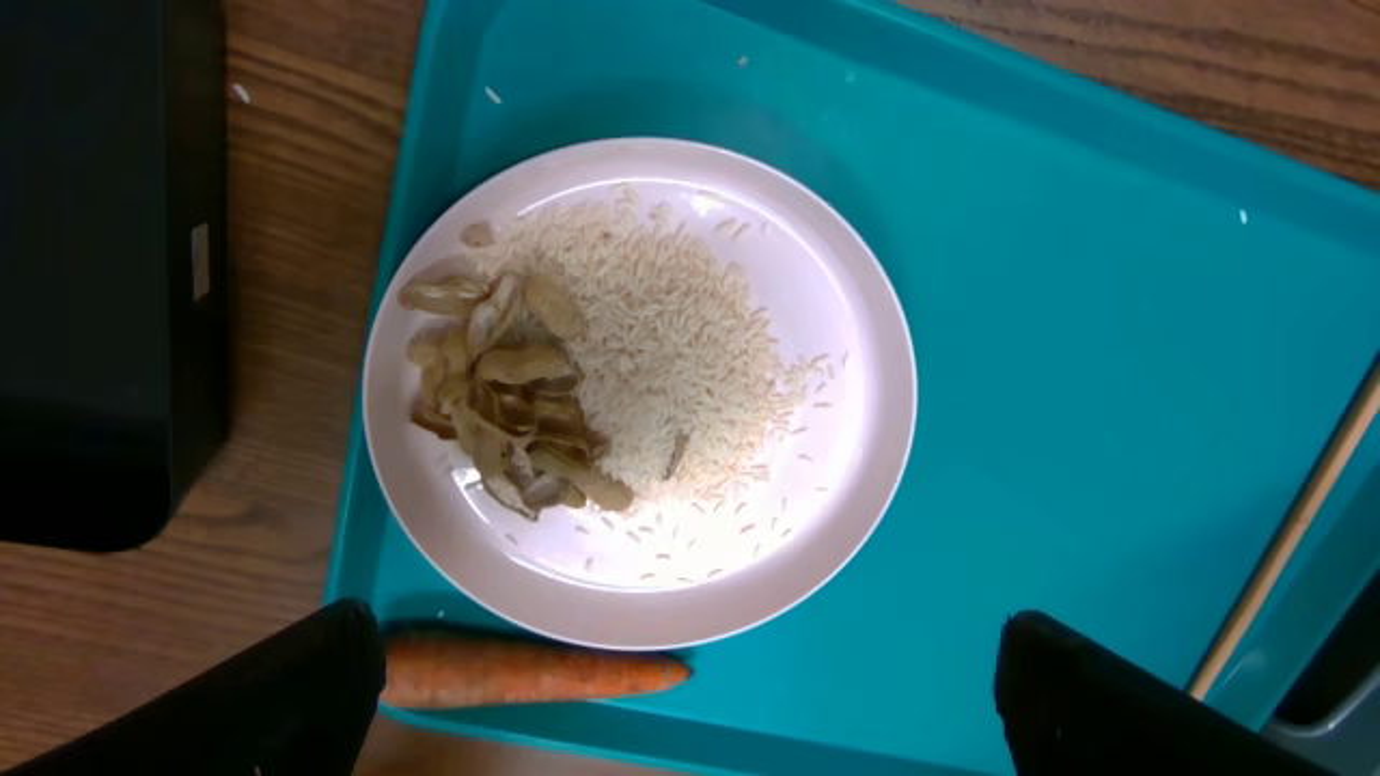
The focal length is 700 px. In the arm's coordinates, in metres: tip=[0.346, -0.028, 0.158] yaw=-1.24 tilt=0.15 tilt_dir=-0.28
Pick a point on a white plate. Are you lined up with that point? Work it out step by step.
White plate: at (663, 580)
Going straight down, the gripper lands at: (651, 347)
Error right in the picture ≈ 0.004 m
Error up in the picture ≈ -0.101 m
Picture right, in the arm's axes = (cos(yaw), sin(yaw)) = (cos(-1.24), sin(-1.24)) = (0.325, -0.946)
Picture up, in the arm's axes = (-sin(yaw), cos(yaw)) = (0.946, 0.325)
Move = error right · picture right + error up · picture up = 0.004 · (0.325, -0.946) + (-0.101) · (0.946, 0.325) = (-0.094, -0.037) m
Goal = tip + move = (0.346, -0.028) + (-0.094, -0.037) = (0.252, -0.065) m
Length of the move = √((-0.094)² + (-0.037)²) = 0.101 m
Lined up (within 0.02 m)? 0.101 ≥ 0.02, so no
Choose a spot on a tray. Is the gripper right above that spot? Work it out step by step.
Tray: at (1133, 266)
Going straight down, the gripper lands at: (651, 347)
Error right in the picture ≈ 0.175 m
Error up in the picture ≈ 0.024 m
Picture right, in the arm's axes = (cos(yaw), sin(yaw)) = (cos(-1.24), sin(-1.24)) = (0.325, -0.946)
Picture up, in the arm's axes = (-sin(yaw), cos(yaw)) = (0.946, 0.325)
Move = error right · picture right + error up · picture up = 0.175 · (0.325, -0.946) + 0.024 · (0.946, 0.325) = (0.080, -0.158) m
Goal = tip + move = (0.346, -0.028) + (0.080, -0.158) = (0.426, -0.186) m
Length of the move = √(0.080² + (-0.158)²) = 0.177 m
Lined up (within 0.02 m)? 0.177 ≥ 0.02, so no
